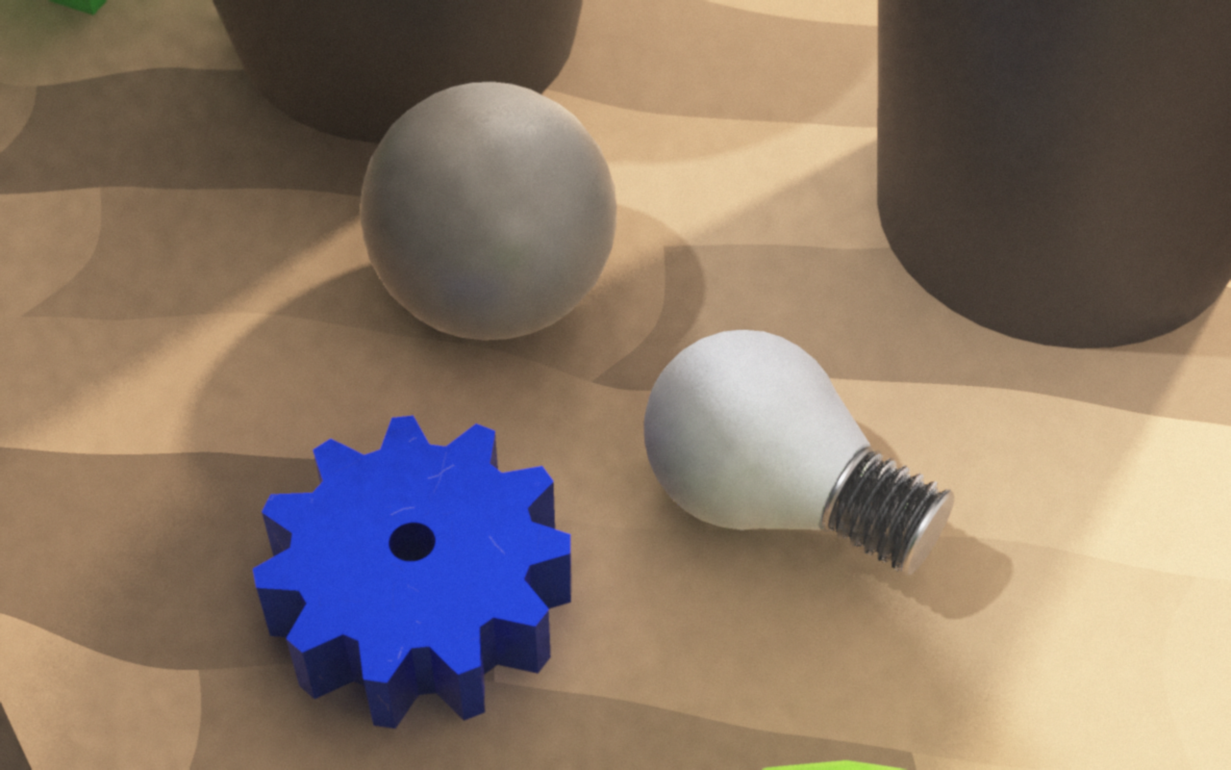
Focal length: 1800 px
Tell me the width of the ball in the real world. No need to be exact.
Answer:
38mm.
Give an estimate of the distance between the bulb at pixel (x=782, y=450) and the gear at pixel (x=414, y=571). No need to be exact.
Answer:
53mm.
